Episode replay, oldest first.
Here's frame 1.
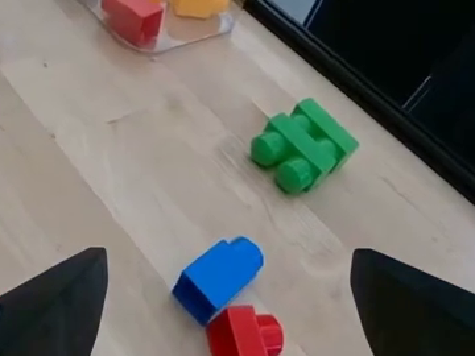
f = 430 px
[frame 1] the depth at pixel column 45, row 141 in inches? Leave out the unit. 12.4
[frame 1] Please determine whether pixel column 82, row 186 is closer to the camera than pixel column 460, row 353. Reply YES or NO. NO
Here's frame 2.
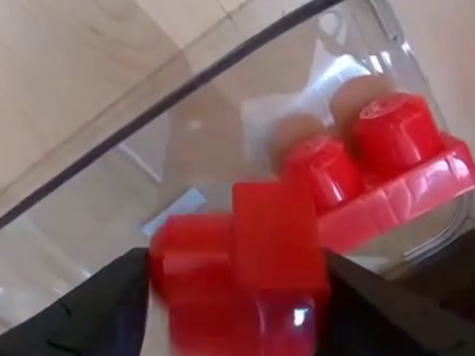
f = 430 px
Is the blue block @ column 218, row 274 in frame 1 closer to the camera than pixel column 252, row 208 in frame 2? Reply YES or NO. NO
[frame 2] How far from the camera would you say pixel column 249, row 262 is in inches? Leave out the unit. 3.5
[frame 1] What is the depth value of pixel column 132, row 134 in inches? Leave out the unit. 13.8
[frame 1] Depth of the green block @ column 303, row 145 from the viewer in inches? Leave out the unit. 14.3
